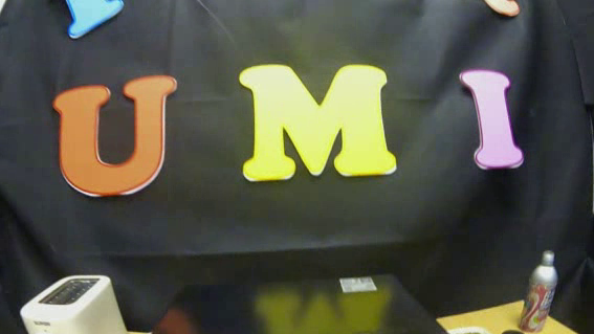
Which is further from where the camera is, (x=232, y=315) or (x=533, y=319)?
(x=533, y=319)

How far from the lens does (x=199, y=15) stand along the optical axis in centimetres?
68.5

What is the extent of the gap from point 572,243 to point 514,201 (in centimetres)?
27.4

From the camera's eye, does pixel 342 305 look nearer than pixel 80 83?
Yes

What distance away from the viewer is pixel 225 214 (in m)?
0.647

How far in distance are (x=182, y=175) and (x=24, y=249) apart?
459 mm

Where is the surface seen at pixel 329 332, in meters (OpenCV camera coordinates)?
(0.031, 0.174, 0.276)

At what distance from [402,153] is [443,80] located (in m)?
0.248

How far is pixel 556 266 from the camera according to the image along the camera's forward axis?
69.2 cm

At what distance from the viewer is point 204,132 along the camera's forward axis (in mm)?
665

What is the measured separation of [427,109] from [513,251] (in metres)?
0.468

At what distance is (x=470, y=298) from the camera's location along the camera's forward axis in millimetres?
695

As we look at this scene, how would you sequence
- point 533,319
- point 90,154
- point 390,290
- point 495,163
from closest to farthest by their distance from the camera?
point 390,290, point 533,319, point 90,154, point 495,163

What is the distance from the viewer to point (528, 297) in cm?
46.1

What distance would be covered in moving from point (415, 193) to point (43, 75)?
36.48 inches

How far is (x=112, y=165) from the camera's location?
2.068ft

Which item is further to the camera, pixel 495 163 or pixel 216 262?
pixel 495 163

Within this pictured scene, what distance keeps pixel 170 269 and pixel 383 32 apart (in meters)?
0.775

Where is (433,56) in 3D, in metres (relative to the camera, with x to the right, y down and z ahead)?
(0.330, -0.323, 0.743)

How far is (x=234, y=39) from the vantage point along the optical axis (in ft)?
2.275

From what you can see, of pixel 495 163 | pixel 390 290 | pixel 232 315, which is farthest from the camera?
pixel 495 163

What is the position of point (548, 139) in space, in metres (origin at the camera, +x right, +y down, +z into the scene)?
(0.677, -0.116, 0.726)

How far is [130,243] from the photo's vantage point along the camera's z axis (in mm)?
614
